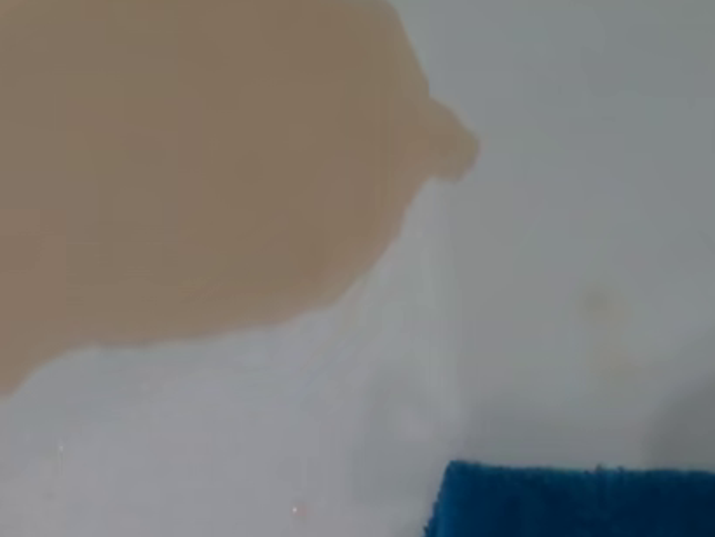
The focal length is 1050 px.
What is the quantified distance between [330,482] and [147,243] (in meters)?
0.058

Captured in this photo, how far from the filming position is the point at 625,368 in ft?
0.675

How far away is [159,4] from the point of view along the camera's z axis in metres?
0.221

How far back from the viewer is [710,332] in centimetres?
20.8

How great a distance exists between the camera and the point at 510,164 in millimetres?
216

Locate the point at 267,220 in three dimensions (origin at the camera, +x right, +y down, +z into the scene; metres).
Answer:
(-0.018, -0.009, 0.211)

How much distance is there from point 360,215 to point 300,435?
0.045m

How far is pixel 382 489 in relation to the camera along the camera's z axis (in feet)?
0.652

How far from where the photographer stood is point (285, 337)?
0.205m

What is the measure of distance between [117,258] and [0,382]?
0.031m

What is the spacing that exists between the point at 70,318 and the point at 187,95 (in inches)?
1.98

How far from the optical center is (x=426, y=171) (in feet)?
0.704

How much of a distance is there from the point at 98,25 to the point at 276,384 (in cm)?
8.2

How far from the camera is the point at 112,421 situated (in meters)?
0.200

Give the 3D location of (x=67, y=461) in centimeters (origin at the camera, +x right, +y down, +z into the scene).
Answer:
(-5.3, 3.6, 19.8)

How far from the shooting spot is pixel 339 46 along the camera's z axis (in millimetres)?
220

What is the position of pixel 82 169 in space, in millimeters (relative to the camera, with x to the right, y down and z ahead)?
(-54, -19, 212)
